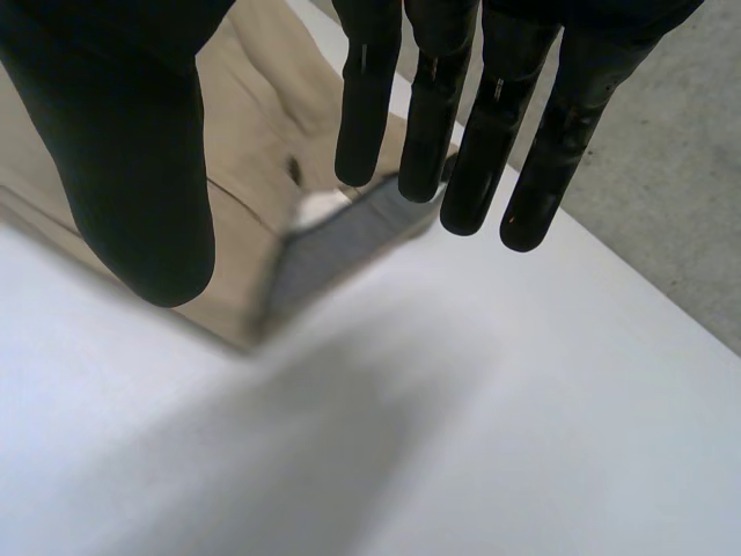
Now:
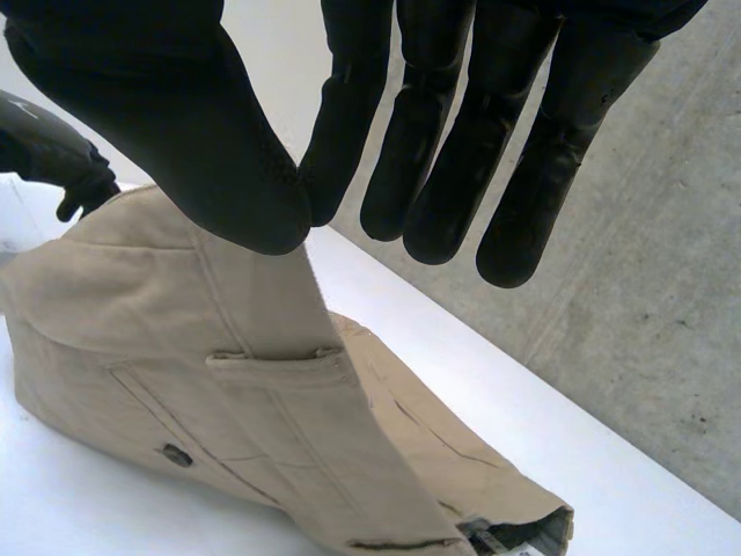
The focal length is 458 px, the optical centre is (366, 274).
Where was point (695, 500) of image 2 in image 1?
[565, 221]
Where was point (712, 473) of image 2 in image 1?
[587, 200]
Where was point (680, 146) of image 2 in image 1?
out of view
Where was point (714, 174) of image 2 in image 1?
out of view
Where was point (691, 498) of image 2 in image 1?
[563, 219]
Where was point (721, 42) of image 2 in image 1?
out of view
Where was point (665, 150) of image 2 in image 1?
out of view
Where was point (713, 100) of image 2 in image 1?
out of view
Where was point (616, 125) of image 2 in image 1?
out of view
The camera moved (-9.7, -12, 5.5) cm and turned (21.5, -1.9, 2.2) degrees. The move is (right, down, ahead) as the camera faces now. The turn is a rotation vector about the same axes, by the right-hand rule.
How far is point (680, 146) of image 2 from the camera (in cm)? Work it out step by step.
Same point in image 1: out of view, so can't triangulate
Estimated depth ~ 56.5 cm
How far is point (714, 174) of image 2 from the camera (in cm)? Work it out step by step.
Same point in image 1: out of view, so can't triangulate
Estimated depth ~ 54.1 cm
